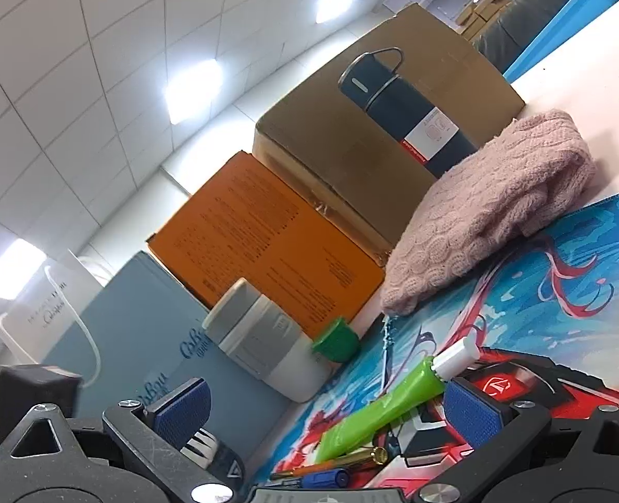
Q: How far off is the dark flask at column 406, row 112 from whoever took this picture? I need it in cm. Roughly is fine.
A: 41 centimetres.
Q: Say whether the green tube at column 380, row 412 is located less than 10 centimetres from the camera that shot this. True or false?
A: false
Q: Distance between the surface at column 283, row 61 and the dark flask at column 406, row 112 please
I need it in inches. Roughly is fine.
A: Somewhere around 187 inches.
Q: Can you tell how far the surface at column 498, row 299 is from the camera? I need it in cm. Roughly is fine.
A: Roughly 23 centimetres.
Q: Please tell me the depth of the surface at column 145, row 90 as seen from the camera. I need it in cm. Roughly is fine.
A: About 277 centimetres from the camera.
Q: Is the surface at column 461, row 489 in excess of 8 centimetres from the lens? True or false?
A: false
